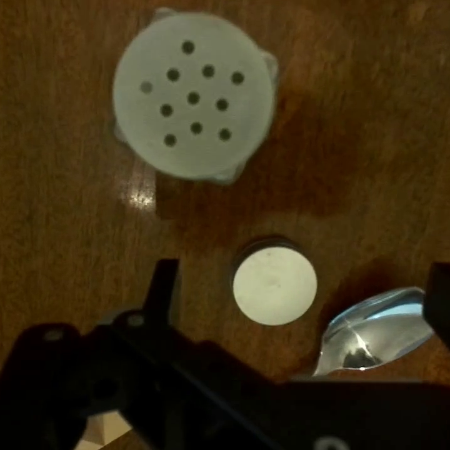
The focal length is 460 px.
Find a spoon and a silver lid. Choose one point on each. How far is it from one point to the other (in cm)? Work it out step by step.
Spoon: pixel (373, 332), depth ≈ 22.6 cm
Silver lid: pixel (275, 285), depth ≈ 22.5 cm
Offset across the image ≈ 5.3 cm
Depth offset = 22.6 - 22.5 = 0.1 cm
Total distance = √(offset across the image² + depth offset²) = √(5.3² + 0.1²) = 5.3 cm
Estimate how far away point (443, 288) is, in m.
0.147
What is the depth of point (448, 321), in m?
0.143
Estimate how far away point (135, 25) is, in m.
0.203
